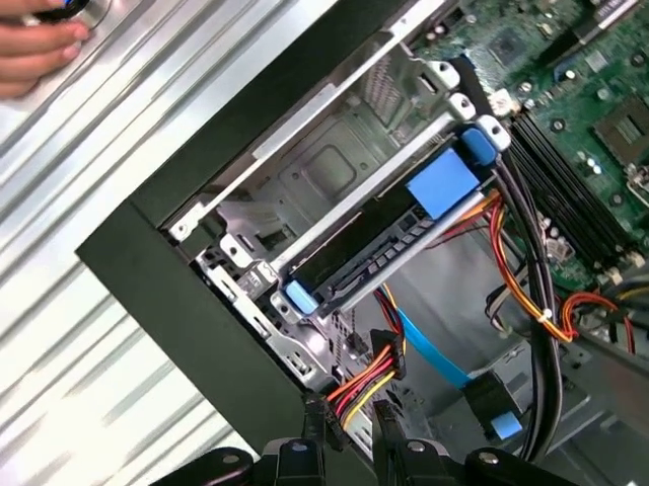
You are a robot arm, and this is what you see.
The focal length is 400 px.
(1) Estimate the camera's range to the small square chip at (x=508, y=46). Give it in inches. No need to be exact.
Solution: 12in
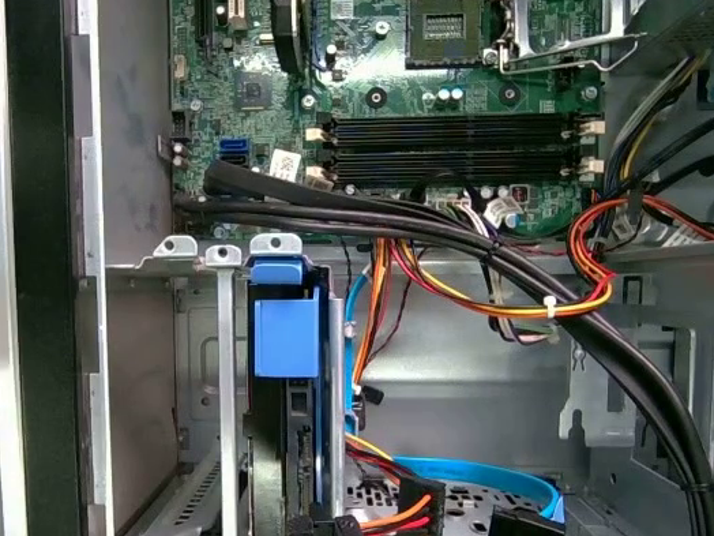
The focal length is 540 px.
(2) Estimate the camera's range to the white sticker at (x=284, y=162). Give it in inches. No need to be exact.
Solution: 10in
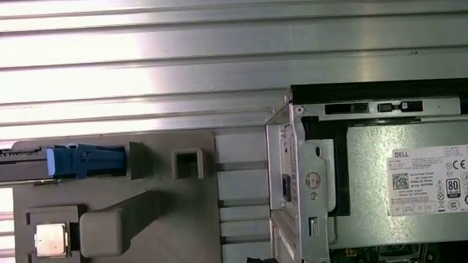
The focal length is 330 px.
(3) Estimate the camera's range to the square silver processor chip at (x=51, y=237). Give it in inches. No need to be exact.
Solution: 13in
